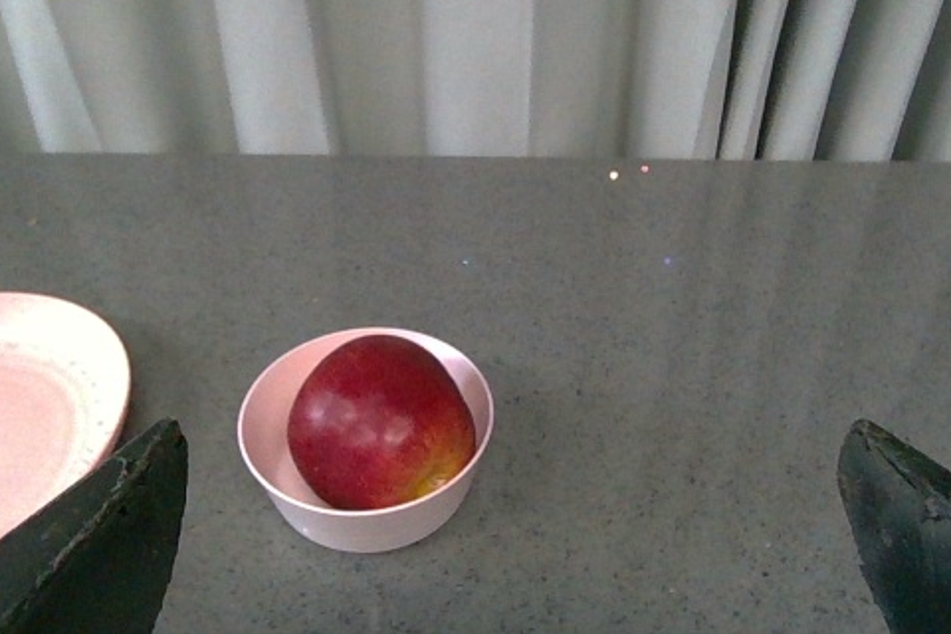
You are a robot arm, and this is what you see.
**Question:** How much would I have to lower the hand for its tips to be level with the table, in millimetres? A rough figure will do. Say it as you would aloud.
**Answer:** Two hundred thirty-seven millimetres.

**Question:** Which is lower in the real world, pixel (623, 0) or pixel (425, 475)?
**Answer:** Pixel (425, 475).

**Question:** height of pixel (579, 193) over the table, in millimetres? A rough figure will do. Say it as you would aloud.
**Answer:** Zero millimetres.

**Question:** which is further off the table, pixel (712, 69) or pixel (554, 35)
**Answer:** Pixel (554, 35).

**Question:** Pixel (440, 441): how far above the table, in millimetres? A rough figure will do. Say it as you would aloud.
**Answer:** Fifty-five millimetres.

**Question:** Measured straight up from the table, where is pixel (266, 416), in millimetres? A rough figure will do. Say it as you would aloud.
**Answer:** Thirty-one millimetres.

